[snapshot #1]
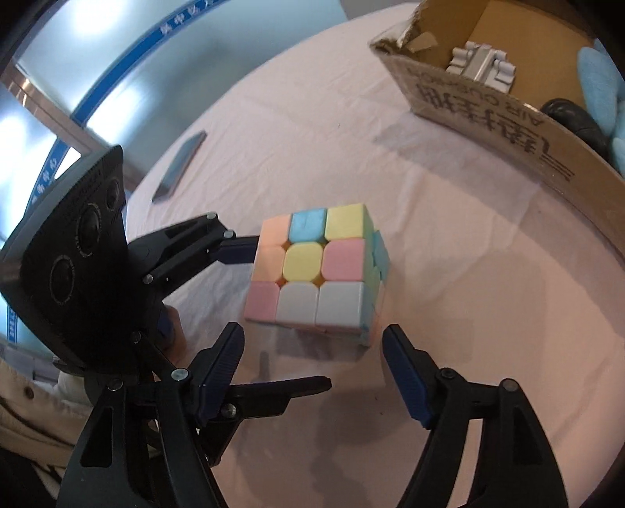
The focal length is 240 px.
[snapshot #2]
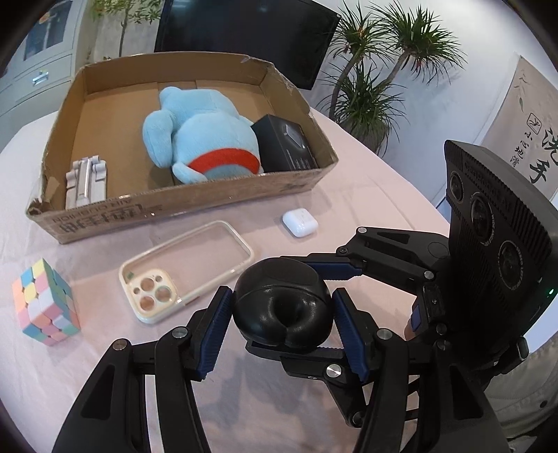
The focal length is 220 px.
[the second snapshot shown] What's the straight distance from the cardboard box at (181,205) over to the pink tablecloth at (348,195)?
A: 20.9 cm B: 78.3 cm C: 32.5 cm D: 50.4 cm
C
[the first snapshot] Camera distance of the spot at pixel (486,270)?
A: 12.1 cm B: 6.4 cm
A
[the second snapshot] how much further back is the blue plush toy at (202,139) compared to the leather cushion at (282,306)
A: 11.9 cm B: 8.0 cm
A
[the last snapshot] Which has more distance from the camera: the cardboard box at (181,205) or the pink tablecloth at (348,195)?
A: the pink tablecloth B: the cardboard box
A
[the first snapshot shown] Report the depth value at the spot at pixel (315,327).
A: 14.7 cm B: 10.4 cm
B
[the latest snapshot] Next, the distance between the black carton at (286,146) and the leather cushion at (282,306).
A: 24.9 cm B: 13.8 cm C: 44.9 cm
A
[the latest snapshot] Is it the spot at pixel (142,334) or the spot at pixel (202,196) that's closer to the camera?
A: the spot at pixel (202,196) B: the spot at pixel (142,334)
B
